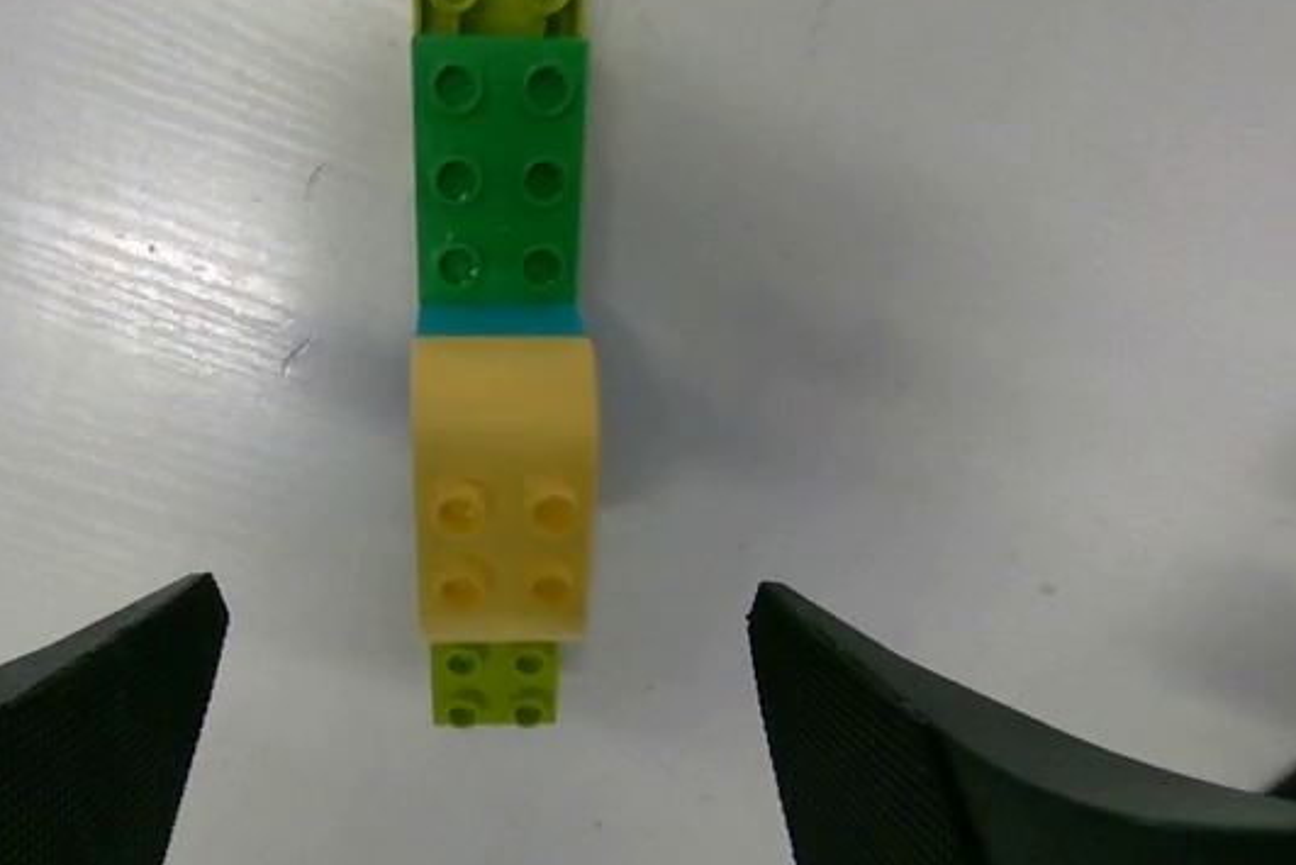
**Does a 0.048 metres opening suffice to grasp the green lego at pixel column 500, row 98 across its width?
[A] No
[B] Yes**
[B]

